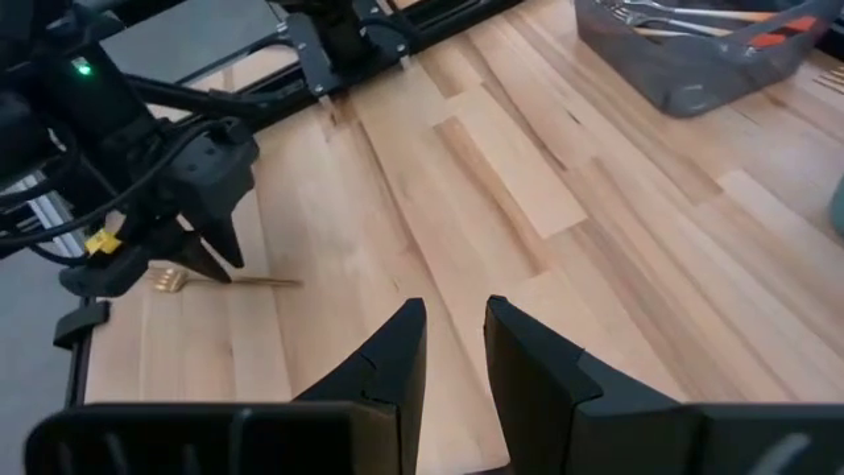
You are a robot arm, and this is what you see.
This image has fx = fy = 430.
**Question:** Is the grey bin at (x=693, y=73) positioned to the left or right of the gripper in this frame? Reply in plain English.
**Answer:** Right, judging by the image.

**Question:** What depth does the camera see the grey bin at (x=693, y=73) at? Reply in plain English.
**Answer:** About 34.2 cm.

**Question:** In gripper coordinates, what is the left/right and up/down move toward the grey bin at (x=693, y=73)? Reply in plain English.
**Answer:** Shift 21.1 cm to the right and 6.1 cm up.

